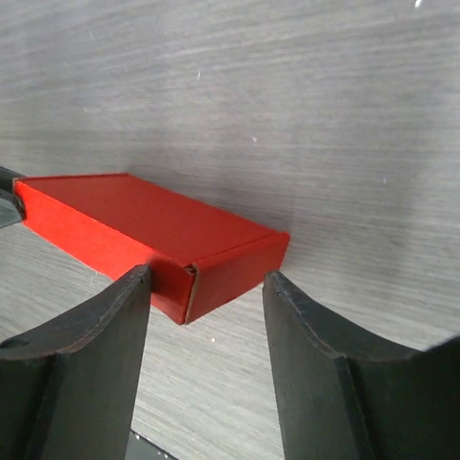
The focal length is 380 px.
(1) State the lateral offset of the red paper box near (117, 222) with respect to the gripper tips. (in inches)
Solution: That's 1.6 in to the left.
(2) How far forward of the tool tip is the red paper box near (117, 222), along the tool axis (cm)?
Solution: It's 2.7 cm.
